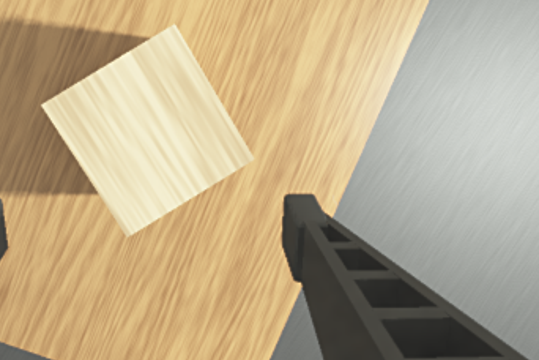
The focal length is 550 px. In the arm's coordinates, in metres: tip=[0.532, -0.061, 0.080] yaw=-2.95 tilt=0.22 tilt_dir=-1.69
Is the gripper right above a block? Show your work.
Block: at (148, 130)
Going straight down, the gripper lands at: (145, 165)
Gap right in the image ≈ 0.002 m
Gap up in the image ≈ 0.014 m
Image right, in the arm's axes = (cos(yaw), sin(yaw)) = (cos(-2.95), sin(-2.95)) = (-0.982, -0.190)
Image up, in the arm's axes = (-sin(yaw), cos(yaw)) = (0.190, -0.982)
Move = gap right × image right + gap up × image up = 0.002 × (-0.982, -0.190) + 0.014 × (0.190, -0.982) = (0.001, -0.014) m
New position = tip + move = (0.532, -0.061) + (0.001, -0.014) = (0.533, -0.075) m
Distance to move = √(0.001² + (-0.014)²) = 0.014 m
Lined up (within 0.02 m)? 0.014 < 0.02, so yes
